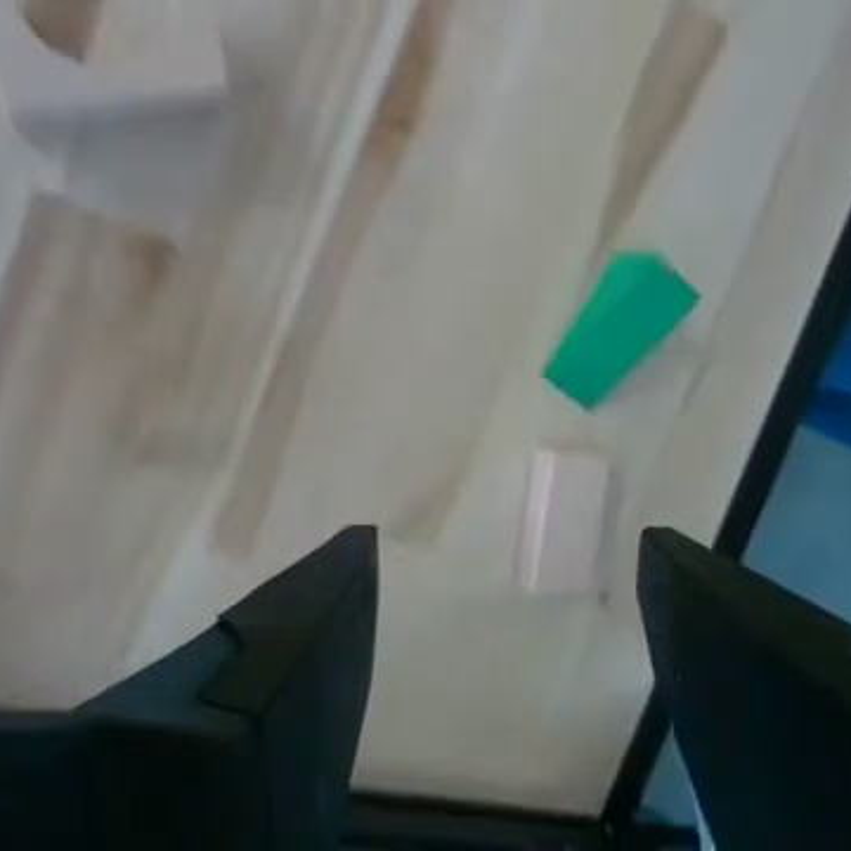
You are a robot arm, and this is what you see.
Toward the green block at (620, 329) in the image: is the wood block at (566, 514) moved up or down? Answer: up
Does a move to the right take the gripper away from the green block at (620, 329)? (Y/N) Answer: N.
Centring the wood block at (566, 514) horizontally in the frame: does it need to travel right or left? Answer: left
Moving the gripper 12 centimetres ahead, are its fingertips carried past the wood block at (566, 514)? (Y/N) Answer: N.
